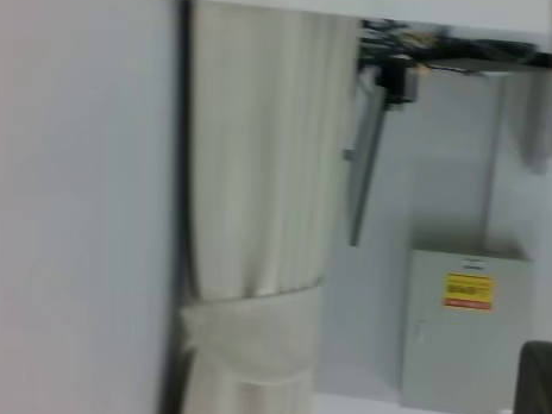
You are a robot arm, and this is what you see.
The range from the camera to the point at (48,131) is 50.6 centimeters.
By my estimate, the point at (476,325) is 313.0 centimeters from the camera.
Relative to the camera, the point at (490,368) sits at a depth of 314.9 centimeters.
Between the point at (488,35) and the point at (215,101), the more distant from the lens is the point at (488,35).
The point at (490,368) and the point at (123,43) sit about 287.7 centimeters from each other.
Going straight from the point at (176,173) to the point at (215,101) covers 9.0 centimeters.
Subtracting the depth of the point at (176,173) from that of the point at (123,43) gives -17.9 centimeters.
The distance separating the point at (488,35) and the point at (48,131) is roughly 109.1 centimeters.
